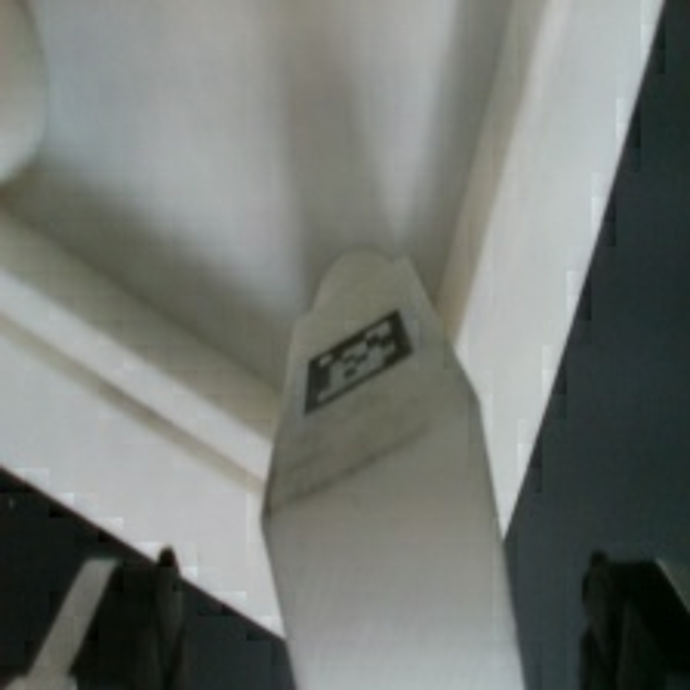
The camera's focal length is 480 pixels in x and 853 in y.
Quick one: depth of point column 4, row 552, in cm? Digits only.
15.8
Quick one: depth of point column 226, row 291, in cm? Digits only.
14.6
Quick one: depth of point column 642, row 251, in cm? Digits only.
15.4
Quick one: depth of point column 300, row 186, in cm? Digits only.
14.3
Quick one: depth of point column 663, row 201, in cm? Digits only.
15.2
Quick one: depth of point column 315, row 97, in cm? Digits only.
14.0
